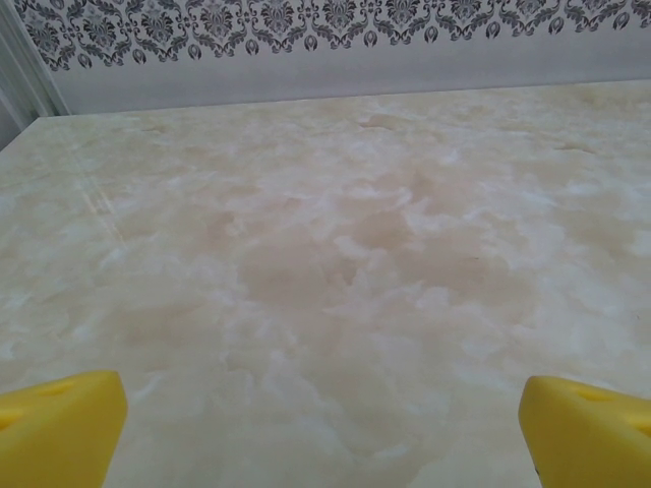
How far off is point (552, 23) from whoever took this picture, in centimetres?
37.6
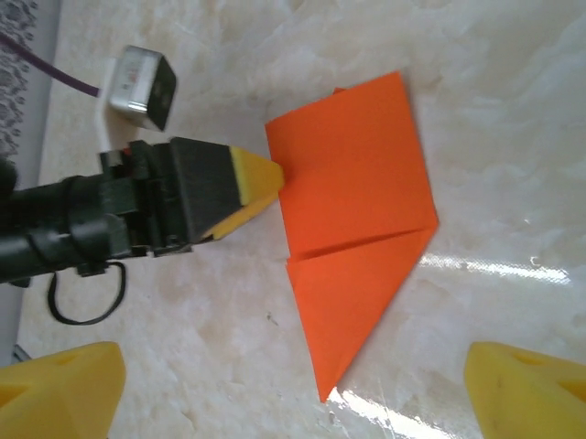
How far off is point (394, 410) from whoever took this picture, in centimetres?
20.7
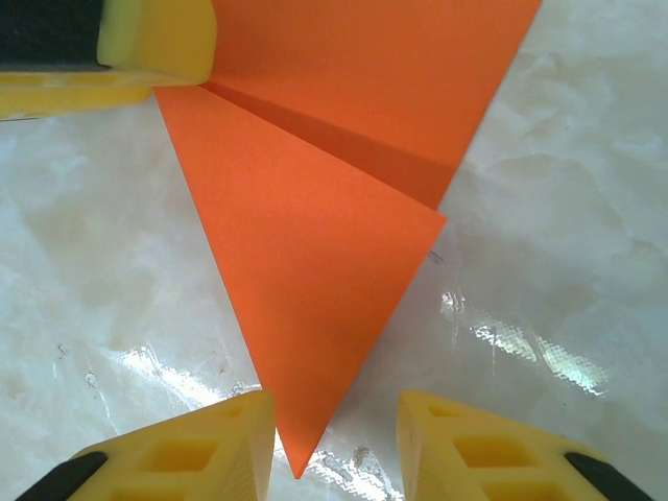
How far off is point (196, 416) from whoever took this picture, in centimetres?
7.6
